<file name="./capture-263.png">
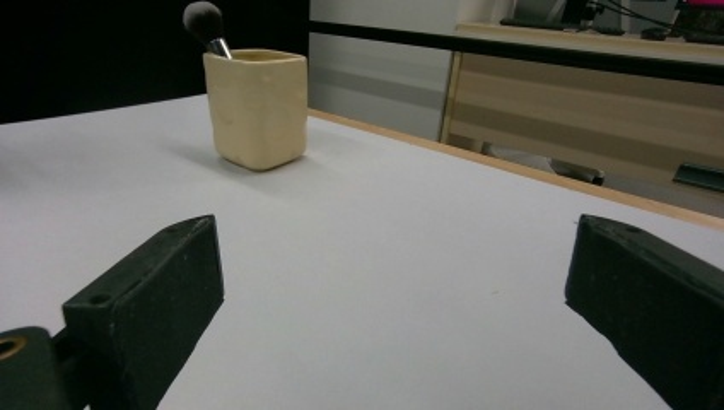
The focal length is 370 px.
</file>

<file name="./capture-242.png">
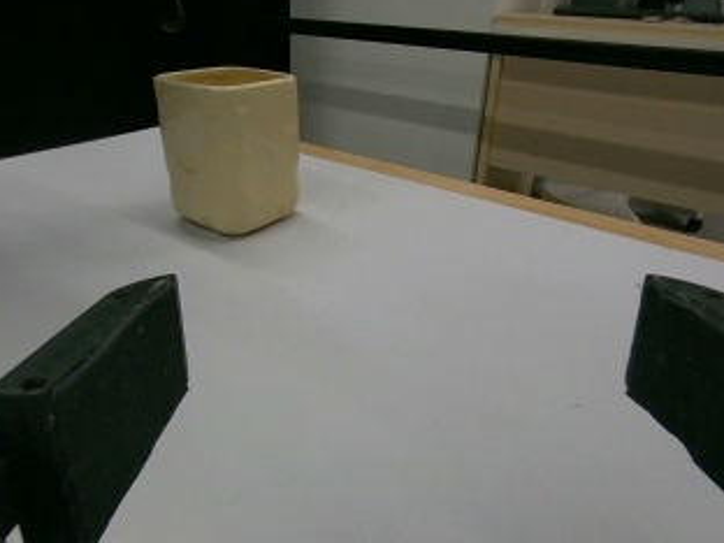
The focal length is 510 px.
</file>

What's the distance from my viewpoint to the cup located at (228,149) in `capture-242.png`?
The camera is 34.5 cm from the cup located at (228,149) in `capture-242.png`.

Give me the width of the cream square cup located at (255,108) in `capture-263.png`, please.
Just about 9.7 cm.

